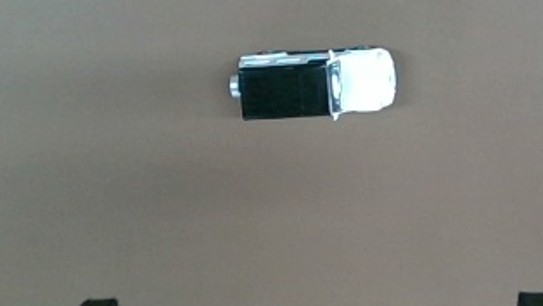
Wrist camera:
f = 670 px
To grasp the toy car, what opening width is needed? Tell me briefly. Answer: About 52mm.
How long is the toy car? Tell me briefly. Answer: Somewhere around 136mm.
